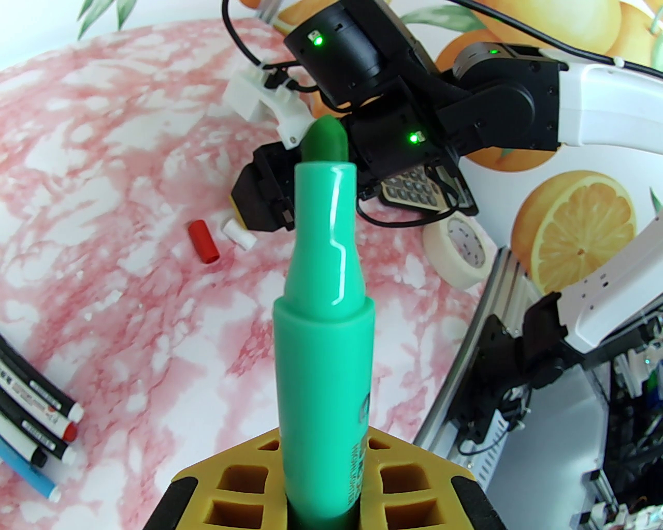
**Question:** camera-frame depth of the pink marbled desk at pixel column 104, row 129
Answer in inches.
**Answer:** Around 11.8 inches.

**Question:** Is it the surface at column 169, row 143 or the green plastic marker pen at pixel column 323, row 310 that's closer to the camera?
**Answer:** The green plastic marker pen at pixel column 323, row 310 is closer.

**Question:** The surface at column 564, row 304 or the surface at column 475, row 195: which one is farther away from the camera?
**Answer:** The surface at column 475, row 195, it's more distant.

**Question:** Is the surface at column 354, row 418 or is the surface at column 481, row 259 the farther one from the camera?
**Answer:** It's the surface at column 481, row 259.

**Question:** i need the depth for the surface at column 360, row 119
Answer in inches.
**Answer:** Estimated at 8.4 inches.

